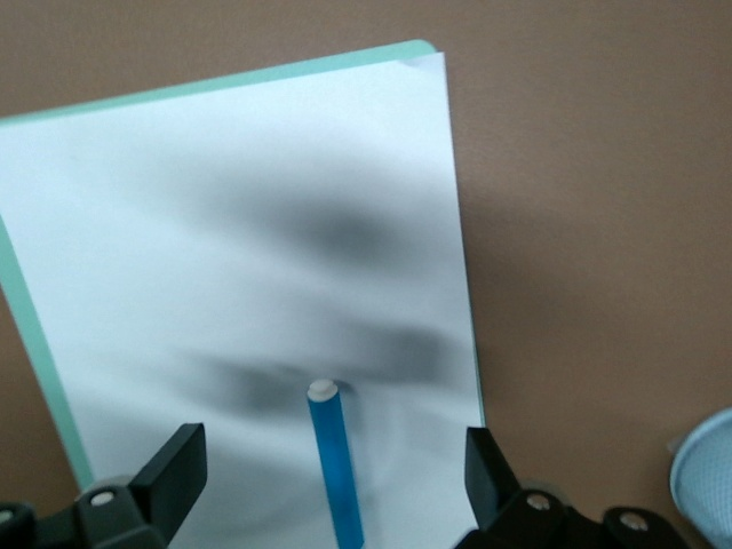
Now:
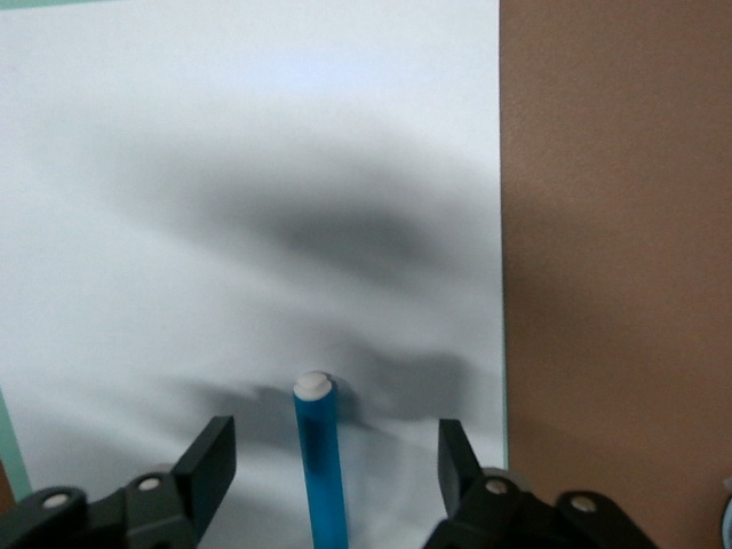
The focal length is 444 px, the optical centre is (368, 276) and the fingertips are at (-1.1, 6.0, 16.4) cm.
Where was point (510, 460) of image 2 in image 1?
[486, 418]
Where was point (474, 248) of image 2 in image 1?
[440, 240]
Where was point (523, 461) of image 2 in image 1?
[497, 419]
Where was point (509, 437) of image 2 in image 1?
[483, 398]
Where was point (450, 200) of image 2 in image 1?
[417, 203]
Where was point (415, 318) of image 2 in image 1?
[398, 302]
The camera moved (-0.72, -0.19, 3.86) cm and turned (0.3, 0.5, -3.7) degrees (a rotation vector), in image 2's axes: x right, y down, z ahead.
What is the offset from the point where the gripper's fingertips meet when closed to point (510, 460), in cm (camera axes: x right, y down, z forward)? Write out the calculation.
Same point in image 1: (486, 418)
Lens distortion: small
Without the rotation = (486, 418) rotated by (-0.3, -0.5, 3.7) degrees = (473, 427)
Disparity in x = 473 - 510 = -37 px
Pixels from centre = 473 - 368 = 105 px
Depth = (focal length × move right - pixels from centre × move ahead) / disparity = (444 × (-0.72) - 105 × 3.86) / (-37) = (-319.68 - 405.3) / (-37) = -724.98 / (-37) = 19.6 cm
Right of the camera = (x - centre x) × depth / focal length = (510 - 368) × 19.6 / 444 = 6.3 cm
Down from the camera = (y - centre y) × depth / focal length = (460 - 276) × 19.6 / 444 = 8.1 cm
Offset = (right, down, depth) - fingertips = (6.3, 8.1, 19.6) - (-1.1, 6.0, 16.4) = (7.4, 2.1, 3.2) cm
Would the fingertips close on that exact spot? no
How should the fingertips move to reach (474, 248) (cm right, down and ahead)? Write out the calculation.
Same point in image 1: (440, 240)
Lens distortion: small
Without the rotation = (440, 240) rotated by (-0.3, -0.5, 3.7) degrees = (438, 247)
Disparity in x = 438 - 474 = -36 px
Pixels from centre = 438 - 368 = 70 px
Depth = (focal length × move right - pixels from centre × move ahead) / disparity = (444 × (-0.72) - 70 × 3.86) / (-36) = (-319.68 - 270.2) / (-36) = -589.88 / (-36) = 16.4 cm
Right of the camera = (x - centre x) × depth / focal length = (474 - 368) × 16.4 / 444 = 3.9 cm
Down from the camera = (y - centre y) × depth / focal length = (248 - 276) × 16.4 / 444 = -1.0 cm
Offset = (right, down, depth) - fingertips = (3.9, -1.0, 16.4) - (-1.1, 6.0, 16.4) = (5.0, -7.0, 0.0) cm
Would the fingertips close on that exact spot? no
